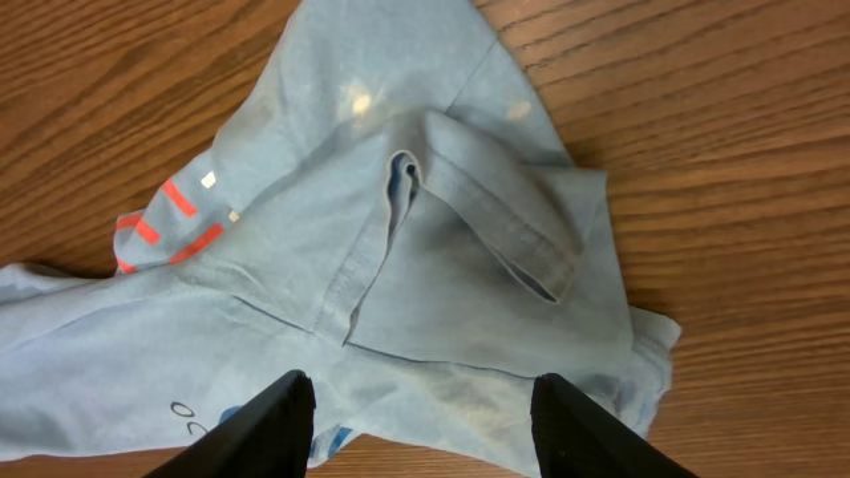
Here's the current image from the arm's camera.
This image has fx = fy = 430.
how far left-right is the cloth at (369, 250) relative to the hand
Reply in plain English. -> The horizontal offset in the image from the tool tip to the cloth is 2.5 cm to the left.
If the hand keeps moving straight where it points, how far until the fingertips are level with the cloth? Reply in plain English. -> The along-axis distance from the fingertips to the cloth works out to 10.9 cm.
